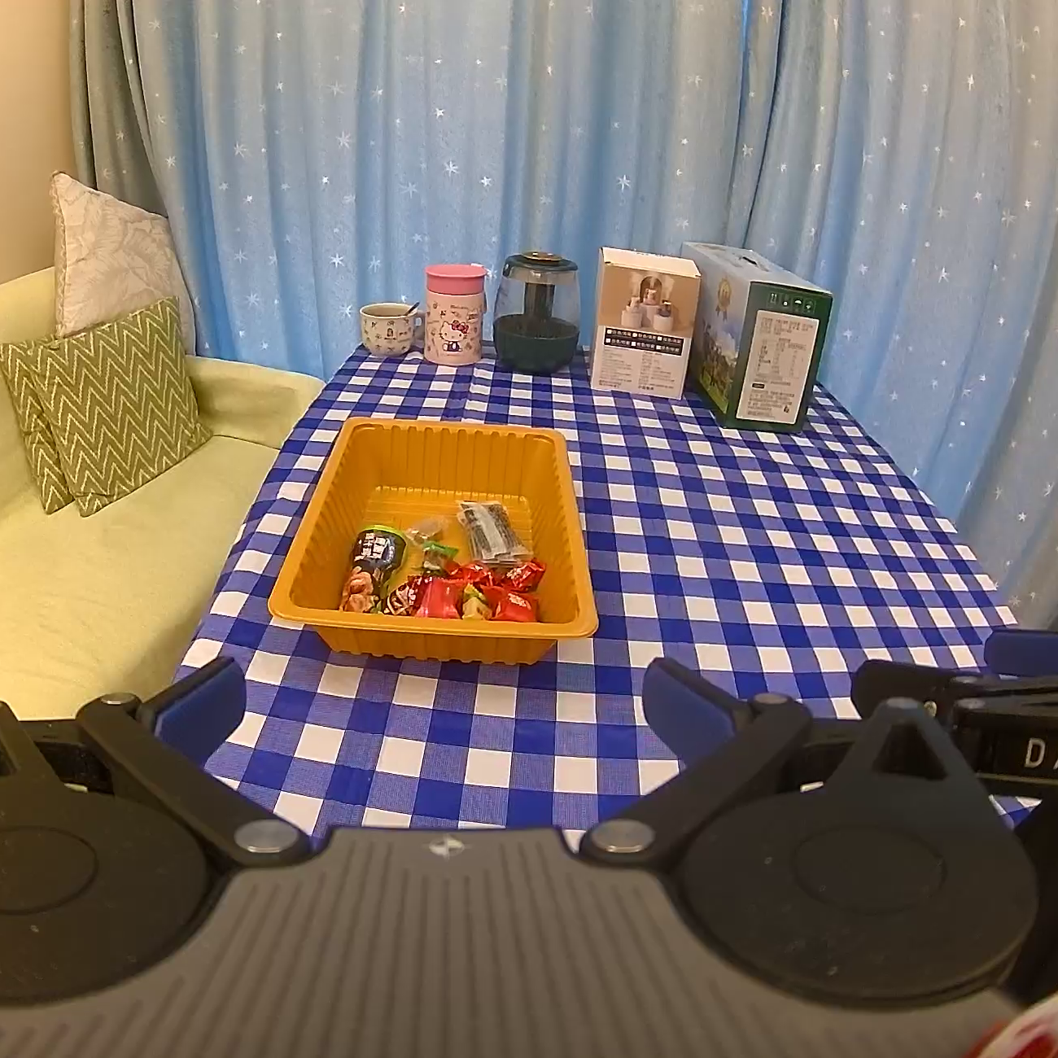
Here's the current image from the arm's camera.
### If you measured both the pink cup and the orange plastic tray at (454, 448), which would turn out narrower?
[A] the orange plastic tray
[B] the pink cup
B

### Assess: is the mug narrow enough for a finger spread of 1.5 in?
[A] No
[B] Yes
A

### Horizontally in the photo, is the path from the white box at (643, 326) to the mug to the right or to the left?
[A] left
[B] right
A

